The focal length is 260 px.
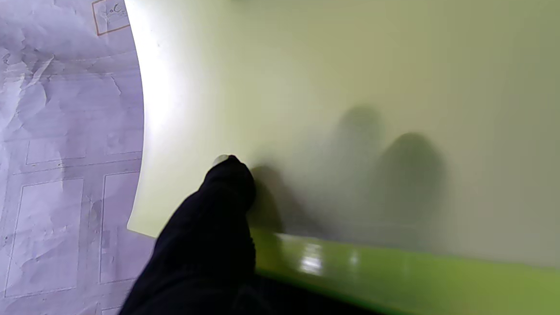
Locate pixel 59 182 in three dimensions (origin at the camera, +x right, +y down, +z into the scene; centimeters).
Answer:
(-46.5, 5.2, 53.4)

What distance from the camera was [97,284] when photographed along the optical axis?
46.5cm

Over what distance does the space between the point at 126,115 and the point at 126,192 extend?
0.632 feet

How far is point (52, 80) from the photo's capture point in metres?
0.636

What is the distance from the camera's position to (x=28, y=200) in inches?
20.23

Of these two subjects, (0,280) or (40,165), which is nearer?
(0,280)

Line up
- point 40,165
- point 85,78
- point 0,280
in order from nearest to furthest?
point 0,280, point 40,165, point 85,78

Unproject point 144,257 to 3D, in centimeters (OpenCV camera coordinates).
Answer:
(-26.4, 19.4, 49.5)

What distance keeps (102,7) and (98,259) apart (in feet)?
2.101

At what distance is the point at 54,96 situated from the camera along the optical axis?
618 millimetres

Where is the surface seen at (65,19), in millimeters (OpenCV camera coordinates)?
(-589, -380, 714)

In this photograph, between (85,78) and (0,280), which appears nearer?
(0,280)

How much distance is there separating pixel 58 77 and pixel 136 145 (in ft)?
0.952

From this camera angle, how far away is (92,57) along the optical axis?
0.678 m

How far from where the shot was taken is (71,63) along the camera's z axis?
26.19 inches

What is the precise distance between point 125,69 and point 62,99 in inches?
6.30

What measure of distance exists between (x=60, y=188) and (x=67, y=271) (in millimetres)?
171

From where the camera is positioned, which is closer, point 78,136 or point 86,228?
point 86,228

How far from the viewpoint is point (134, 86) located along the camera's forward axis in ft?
2.136

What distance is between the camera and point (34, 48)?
0.677 metres

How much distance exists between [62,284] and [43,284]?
0.034 metres

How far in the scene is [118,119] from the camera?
609mm

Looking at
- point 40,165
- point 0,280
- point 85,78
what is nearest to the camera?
point 0,280
